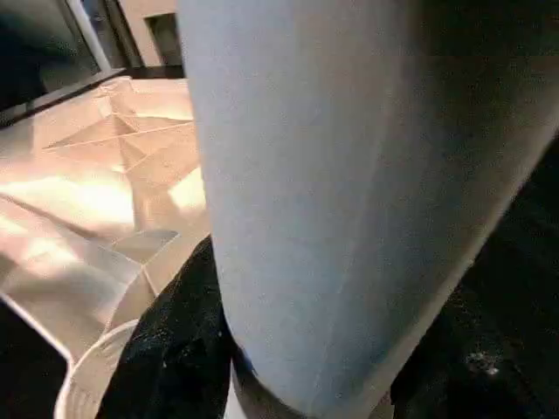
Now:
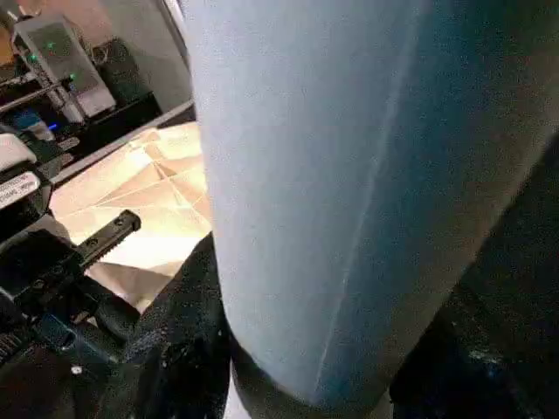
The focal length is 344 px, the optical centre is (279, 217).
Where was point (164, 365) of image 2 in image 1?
on the gripper
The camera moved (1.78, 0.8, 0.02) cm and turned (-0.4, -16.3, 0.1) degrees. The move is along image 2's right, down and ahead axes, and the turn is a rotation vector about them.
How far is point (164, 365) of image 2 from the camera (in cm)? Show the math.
Same point in image 1: it moves with the camera, so can't triangulate
Depth ≈ 6.2 cm
